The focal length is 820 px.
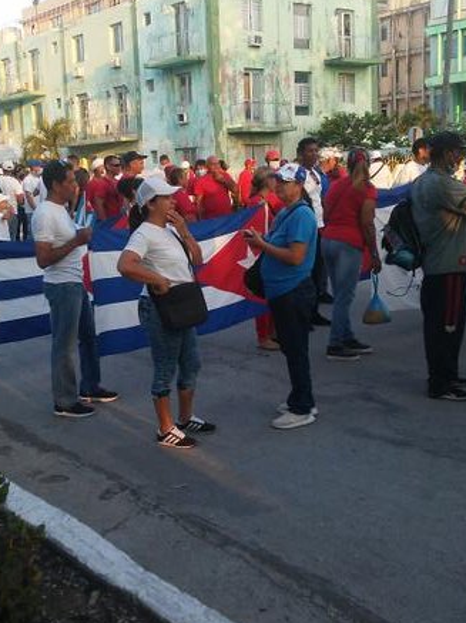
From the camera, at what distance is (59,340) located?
611 cm

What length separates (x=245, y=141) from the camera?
41549 millimetres

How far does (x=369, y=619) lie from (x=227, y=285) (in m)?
4.70

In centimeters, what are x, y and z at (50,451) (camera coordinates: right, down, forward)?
(-125, 95, 559)

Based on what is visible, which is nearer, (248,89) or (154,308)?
(154,308)

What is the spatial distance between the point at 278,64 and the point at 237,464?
3902 centimetres

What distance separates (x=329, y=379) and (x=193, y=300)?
6.86 feet

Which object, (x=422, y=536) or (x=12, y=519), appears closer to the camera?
(x=12, y=519)

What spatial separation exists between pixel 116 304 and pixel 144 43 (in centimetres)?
3876

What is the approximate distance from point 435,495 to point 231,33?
38020 mm

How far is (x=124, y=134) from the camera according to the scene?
45.2m

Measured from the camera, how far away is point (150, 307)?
532 centimetres

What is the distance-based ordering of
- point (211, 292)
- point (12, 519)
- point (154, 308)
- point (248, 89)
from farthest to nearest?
point (248, 89) → point (211, 292) → point (154, 308) → point (12, 519)

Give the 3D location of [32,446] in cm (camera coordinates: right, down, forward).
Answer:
(-140, 94, 569)

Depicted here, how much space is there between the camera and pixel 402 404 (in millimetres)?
6239

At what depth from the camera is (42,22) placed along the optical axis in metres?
60.2

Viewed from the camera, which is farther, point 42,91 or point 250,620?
point 42,91

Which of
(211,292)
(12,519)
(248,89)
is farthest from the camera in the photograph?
(248,89)

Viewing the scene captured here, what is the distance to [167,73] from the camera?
42.4 m

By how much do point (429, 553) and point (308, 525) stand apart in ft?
2.10

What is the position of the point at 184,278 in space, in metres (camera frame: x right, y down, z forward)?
(-0.32, -0.21, 5.36)

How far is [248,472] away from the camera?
5.02m

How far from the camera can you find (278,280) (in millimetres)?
5696
